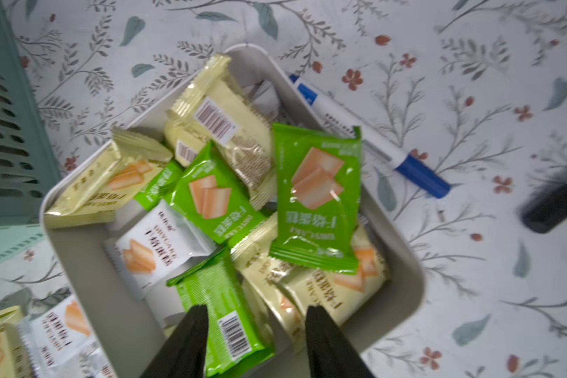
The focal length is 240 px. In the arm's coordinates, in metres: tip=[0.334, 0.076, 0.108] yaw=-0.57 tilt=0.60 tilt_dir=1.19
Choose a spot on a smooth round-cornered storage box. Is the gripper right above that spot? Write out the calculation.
Smooth round-cornered storage box: pixel (89, 276)
Going straight down, the gripper lands at: (273, 273)
Gap right in the image ≈ -0.130 m
Gap up in the image ≈ -0.003 m
Image right, in the arm's axes = (cos(yaw), sin(yaw)) = (cos(-0.57), sin(-0.57)) = (0.842, -0.540)
Image up, in the arm's axes = (-sin(yaw), cos(yaw)) = (0.540, 0.842)
Move = gap right * image right + gap up * image up = -0.130 * (0.842, -0.540) + (-0.003) * (0.540, 0.842) = (-0.111, 0.068) m
Target = tip + move = (0.334, 0.076) + (-0.111, 0.068) = (0.223, 0.144) m
Distance to move = sqrt((-0.111)^2 + 0.068^2) = 0.130 m
Lined up (within 0.02 m)? 0.130 >= 0.02, so no
